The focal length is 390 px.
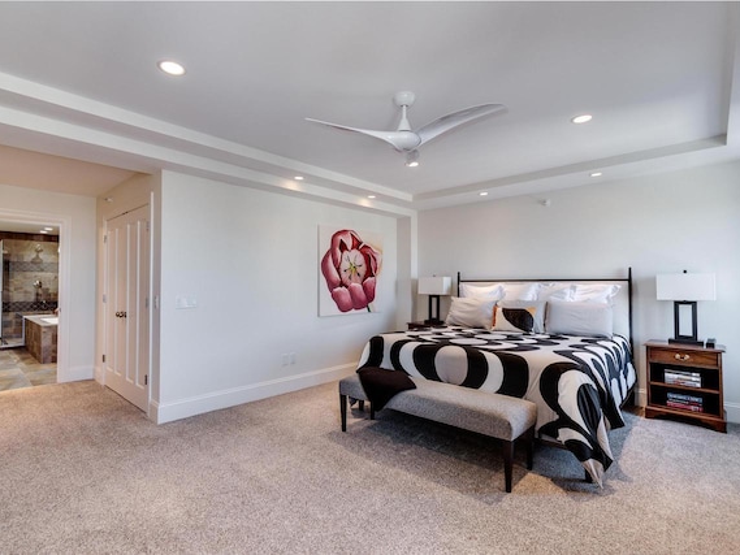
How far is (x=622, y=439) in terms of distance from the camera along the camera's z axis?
324 centimetres

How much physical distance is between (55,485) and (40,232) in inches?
293

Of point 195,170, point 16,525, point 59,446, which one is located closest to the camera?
point 16,525

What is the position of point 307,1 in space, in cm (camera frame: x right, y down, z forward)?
(-28, -122, 173)

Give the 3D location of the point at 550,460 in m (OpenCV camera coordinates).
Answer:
(1.27, 1.29, 2.84)

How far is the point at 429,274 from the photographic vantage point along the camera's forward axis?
5938 millimetres

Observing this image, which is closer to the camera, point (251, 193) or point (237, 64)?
point (237, 64)

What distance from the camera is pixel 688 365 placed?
357 cm

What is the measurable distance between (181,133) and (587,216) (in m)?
4.25

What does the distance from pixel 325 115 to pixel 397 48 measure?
2.93 feet

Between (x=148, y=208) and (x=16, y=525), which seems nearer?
(x=16, y=525)

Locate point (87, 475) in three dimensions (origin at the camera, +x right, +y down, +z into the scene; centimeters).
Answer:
(-186, 130, 251)

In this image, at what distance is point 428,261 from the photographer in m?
5.96

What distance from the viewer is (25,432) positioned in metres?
3.18

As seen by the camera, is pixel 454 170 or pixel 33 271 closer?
pixel 454 170

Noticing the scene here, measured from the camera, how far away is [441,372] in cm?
322

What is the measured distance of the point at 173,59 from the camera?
2132 mm

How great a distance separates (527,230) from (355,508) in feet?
13.0

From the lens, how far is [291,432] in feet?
10.8

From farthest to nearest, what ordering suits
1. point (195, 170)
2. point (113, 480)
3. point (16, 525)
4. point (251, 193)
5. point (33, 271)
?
point (33, 271) → point (251, 193) → point (195, 170) → point (113, 480) → point (16, 525)

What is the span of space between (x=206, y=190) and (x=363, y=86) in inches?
81.6

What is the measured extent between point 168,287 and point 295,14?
8.61 feet

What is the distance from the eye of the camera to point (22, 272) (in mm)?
8051
